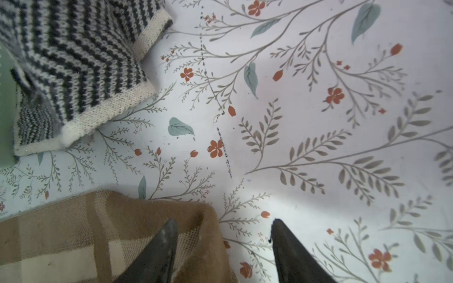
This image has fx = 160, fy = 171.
The up/down move of the end effector in its own frame that lines it up with the brown cloth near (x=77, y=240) is 0.100 metres down.
The gripper's remaining advance to be level with the brown cloth is 0.056 metres.
Centering the tool tip on the brown cloth calls for a sideways translation of 0.179 metres to the left.
